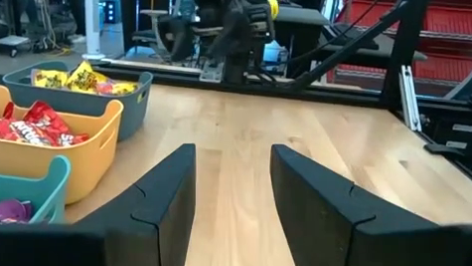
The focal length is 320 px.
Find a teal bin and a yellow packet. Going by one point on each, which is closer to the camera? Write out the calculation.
Teal bin: pixel (76, 103), depth ≈ 44.4 cm
Yellow packet: pixel (45, 78), depth ≈ 55.0 cm
Compare the depths: 44.4 < 55.0
Closer to the camera: teal bin
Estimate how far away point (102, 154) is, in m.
0.36
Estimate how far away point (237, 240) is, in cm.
32.0
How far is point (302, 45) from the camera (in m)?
1.21
